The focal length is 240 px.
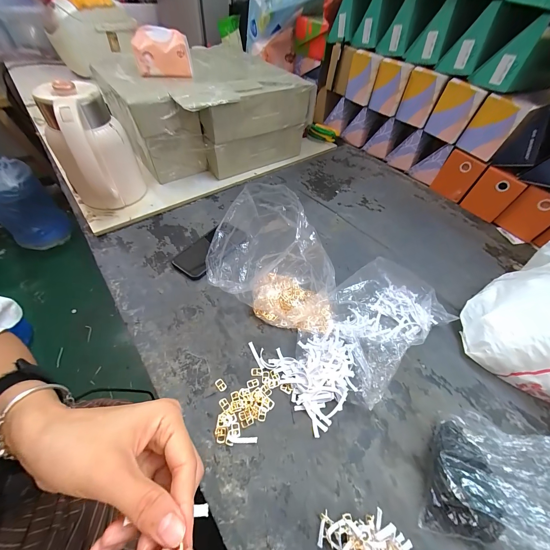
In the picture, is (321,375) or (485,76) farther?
(485,76)

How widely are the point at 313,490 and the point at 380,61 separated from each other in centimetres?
99.3

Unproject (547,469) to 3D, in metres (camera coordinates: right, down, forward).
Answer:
(0.317, 0.227, 0.285)

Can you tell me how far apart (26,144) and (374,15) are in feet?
6.442

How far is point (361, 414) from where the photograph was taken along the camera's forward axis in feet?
1.219

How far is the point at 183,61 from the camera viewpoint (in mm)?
634

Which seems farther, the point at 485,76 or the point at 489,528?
the point at 485,76

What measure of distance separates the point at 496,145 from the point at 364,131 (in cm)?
38.0

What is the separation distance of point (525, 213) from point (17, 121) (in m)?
2.338

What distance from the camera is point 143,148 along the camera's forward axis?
2.079 feet

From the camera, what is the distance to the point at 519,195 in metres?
0.607

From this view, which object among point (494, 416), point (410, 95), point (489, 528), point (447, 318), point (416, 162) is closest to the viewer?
point (489, 528)

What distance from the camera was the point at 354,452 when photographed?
34.0 centimetres

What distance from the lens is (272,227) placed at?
0.374 m

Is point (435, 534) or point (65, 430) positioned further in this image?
point (435, 534)

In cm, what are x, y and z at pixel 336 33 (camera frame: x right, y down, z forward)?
(18.8, -74.3, 75.2)

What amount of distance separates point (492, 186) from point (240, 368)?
2.524 ft

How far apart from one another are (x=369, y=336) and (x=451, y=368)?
0.145 metres

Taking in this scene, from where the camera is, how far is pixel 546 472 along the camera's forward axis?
28.3 cm

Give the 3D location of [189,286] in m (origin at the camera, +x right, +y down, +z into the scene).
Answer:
(-0.173, 0.024, 0.493)

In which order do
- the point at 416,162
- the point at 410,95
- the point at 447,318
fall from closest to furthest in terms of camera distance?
the point at 447,318 < the point at 410,95 < the point at 416,162

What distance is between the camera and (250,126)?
64.3cm

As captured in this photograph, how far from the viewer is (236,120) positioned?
1.983ft
